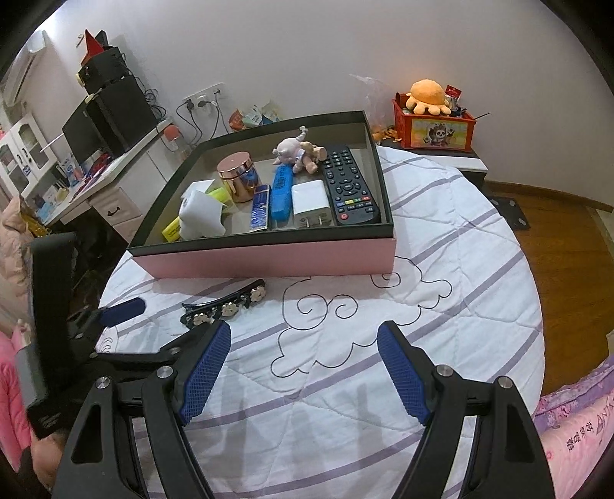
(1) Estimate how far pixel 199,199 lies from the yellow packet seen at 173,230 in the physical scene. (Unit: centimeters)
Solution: Straight line: 7.2 cm.
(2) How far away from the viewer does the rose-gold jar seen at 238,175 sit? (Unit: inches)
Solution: About 10.4 in.
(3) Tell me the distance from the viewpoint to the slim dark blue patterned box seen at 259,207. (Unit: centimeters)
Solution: Roughly 25.7 cm from the viewpoint.
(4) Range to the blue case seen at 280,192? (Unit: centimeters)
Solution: The depth is 26.3 cm.
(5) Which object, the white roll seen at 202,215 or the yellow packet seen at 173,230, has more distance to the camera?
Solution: The yellow packet is further.
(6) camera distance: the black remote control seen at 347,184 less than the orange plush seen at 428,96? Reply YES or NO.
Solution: YES.
